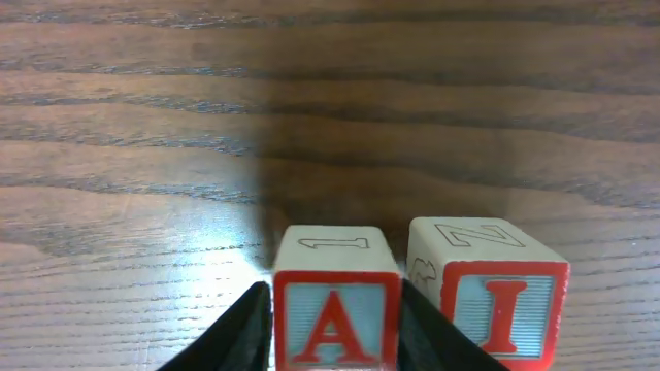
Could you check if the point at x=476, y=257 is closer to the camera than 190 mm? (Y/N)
Y
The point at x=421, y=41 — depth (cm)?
Approximately 9.4 cm
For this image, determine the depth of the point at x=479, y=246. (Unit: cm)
Approximately 8.2 cm
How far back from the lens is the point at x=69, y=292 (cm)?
Approximately 11.1 cm
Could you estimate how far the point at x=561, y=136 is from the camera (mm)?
Approximately 100 mm
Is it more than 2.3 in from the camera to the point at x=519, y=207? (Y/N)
Y
